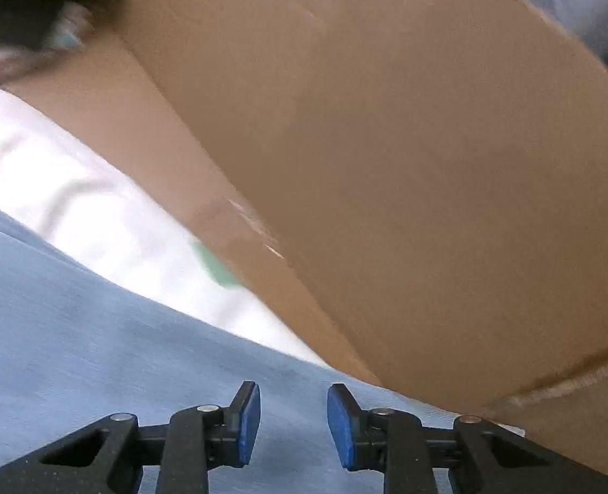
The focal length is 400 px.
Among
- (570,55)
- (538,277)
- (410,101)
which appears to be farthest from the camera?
(410,101)

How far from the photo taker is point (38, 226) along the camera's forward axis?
23.0 cm

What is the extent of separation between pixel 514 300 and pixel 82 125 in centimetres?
36.5

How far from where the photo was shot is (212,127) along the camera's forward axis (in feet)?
1.082

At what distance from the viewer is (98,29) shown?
1.332 ft

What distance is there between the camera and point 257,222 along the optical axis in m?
0.321

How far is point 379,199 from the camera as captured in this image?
0.221m

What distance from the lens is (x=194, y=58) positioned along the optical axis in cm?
31.2

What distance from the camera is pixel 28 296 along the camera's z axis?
0.575 feet

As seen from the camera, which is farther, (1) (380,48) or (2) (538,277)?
(1) (380,48)

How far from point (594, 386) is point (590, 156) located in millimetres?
101

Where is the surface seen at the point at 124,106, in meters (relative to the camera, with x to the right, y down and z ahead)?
(-0.172, -0.142, 0.348)

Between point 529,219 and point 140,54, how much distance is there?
410 millimetres

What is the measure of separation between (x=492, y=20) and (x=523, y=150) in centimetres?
5.7

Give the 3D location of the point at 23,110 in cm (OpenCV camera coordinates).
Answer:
(-24.5, -13.1, 28.0)

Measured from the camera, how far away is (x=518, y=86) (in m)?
0.139

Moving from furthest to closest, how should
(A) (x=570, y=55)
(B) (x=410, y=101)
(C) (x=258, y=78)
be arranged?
(C) (x=258, y=78) > (B) (x=410, y=101) > (A) (x=570, y=55)

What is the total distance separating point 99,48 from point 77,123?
0.141 m

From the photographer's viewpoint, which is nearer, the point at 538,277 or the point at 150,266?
the point at 538,277

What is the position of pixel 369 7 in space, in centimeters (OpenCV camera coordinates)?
(3.3, -12.4, 17.8)

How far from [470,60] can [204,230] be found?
219 mm

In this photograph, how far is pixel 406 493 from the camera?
0.059 meters
